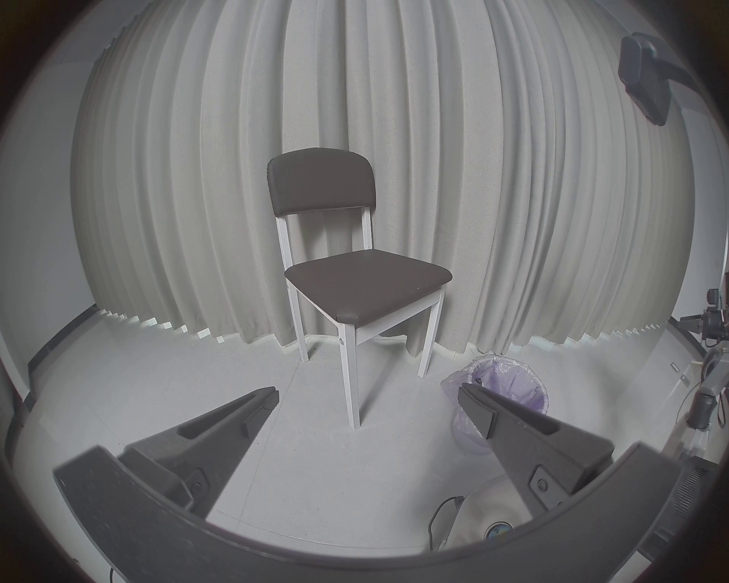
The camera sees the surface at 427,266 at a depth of 21.9 inches.
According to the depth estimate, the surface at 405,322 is 35.5 inches from the camera.
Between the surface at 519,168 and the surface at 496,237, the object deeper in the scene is the surface at 496,237.
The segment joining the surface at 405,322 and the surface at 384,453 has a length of 22.1 inches.
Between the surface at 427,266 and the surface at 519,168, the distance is 19.1 inches.
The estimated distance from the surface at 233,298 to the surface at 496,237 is 45.1 inches.
